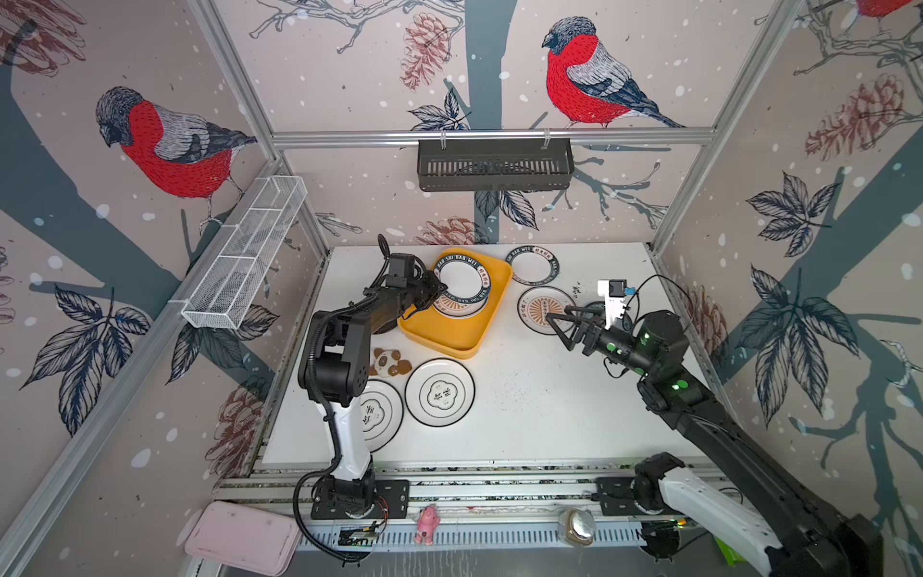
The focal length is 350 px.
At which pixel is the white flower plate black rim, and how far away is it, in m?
(440, 392), 0.894 m
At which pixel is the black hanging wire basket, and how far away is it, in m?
(545, 163), 0.954 m
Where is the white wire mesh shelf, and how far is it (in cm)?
(282, 195), 93.9 cm
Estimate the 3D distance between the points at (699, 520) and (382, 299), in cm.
66.6
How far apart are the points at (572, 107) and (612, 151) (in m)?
0.186
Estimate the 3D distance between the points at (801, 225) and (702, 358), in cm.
46.3
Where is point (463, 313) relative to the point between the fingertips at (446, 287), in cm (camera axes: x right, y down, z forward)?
5.0, 7.5, 1.5
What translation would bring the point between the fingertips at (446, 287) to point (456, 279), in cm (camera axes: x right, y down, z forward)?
2.5, -2.5, 9.2
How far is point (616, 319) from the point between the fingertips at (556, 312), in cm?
11.5
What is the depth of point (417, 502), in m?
0.755
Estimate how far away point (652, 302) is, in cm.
108.1
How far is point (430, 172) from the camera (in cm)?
94.1
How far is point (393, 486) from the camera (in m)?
0.756
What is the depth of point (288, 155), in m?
0.995
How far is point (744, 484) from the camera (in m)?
0.464
